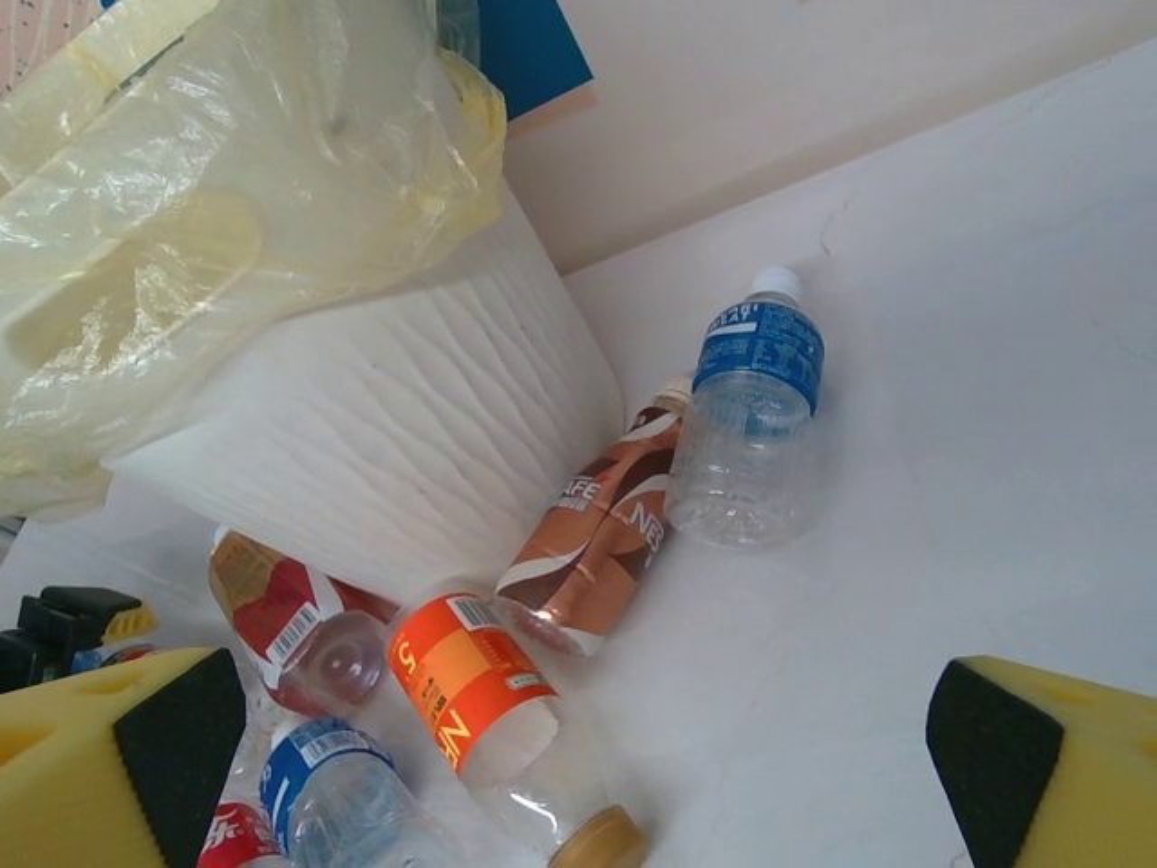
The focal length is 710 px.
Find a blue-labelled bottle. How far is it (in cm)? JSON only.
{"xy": [756, 407], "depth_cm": 34.6}
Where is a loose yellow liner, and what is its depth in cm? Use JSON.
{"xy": [217, 181], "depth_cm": 20.6}
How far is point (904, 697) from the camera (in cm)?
29.2
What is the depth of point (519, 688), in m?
0.323
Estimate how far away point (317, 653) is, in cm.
38.5
